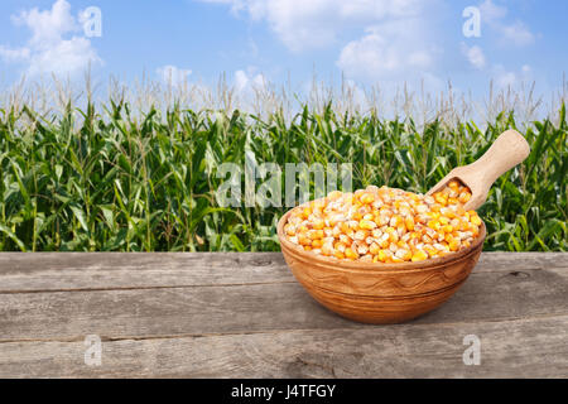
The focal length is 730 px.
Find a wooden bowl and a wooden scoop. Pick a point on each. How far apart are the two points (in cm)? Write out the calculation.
Wooden bowl: at (379, 282), depth ≈ 61.8 cm
Wooden scoop: at (487, 167), depth ≈ 75.0 cm
Offset in the image plane ≈ 16.5 cm
Depth offset = 75.0 − 61.8 = 13.2 cm
Straight-line distance = √(offset in the image plane² + depth offset²) = √(16.5² + 13.2²) = 21.1 cm
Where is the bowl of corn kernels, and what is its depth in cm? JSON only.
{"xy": [381, 249], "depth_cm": 63.0}
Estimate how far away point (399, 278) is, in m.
0.615
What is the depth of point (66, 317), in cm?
70.3
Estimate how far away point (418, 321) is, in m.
0.681
